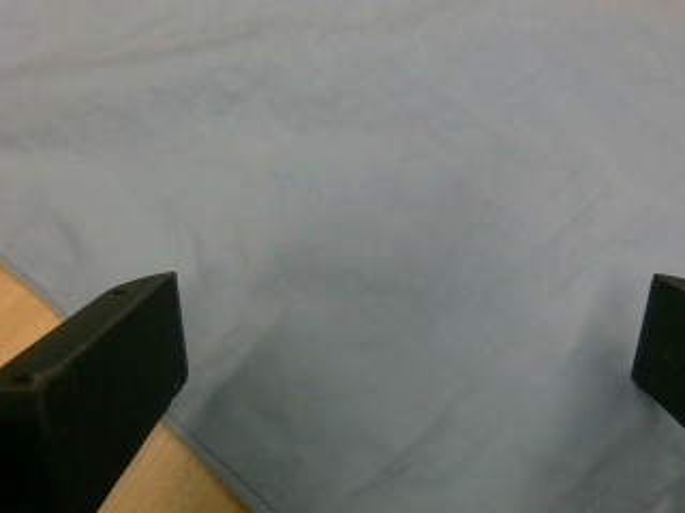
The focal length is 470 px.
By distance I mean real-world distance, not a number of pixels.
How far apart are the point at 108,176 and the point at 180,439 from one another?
8.0 cm

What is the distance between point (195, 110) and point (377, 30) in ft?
0.210

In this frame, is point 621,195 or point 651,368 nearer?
point 651,368

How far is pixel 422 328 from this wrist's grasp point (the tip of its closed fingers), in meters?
0.011

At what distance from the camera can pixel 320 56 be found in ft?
0.490

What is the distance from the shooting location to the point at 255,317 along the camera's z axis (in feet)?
0.390

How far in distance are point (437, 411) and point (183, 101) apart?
120 mm

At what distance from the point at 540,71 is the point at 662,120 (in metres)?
0.039

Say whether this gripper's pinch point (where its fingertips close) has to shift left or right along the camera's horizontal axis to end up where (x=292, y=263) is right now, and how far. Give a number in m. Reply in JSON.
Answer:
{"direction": "left", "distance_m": 0.029}

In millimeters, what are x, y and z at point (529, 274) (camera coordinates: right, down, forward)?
(49, 5, 118)

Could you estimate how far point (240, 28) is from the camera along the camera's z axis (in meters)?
0.159

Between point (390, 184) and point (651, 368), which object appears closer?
point (651, 368)

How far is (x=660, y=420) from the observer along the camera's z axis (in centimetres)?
8.7

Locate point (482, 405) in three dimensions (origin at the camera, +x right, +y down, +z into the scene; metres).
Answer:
(0.033, 0.035, 0.106)

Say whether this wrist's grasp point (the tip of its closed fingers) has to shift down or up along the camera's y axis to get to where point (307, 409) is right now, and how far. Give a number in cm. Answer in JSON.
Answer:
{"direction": "down", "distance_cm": 2.8}

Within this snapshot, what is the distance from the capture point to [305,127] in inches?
5.58

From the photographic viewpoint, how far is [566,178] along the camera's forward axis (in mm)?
128

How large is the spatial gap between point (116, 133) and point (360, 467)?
0.398 feet

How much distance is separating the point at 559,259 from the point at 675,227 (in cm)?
3.4

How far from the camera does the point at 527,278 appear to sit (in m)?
0.117

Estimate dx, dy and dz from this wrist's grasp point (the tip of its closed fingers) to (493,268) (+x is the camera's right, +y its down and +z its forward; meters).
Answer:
(0.023, -0.004, 0.006)

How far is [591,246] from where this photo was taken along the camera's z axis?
119mm

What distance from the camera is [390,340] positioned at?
115 millimetres

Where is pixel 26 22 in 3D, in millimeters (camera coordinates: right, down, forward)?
(-114, -85, 174)
